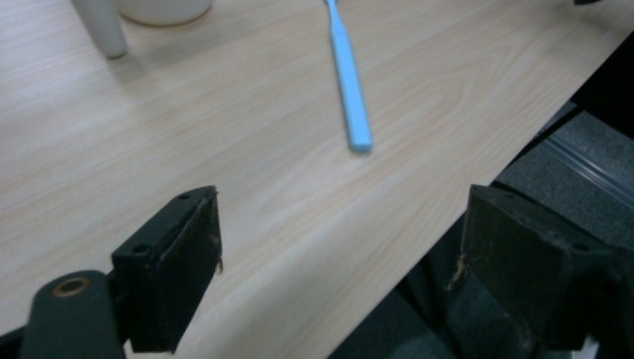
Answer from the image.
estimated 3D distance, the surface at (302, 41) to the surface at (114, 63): 12 centimeters
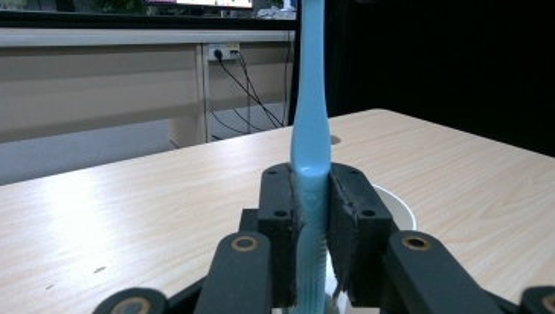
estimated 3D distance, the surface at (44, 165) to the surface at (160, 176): 158 centimeters
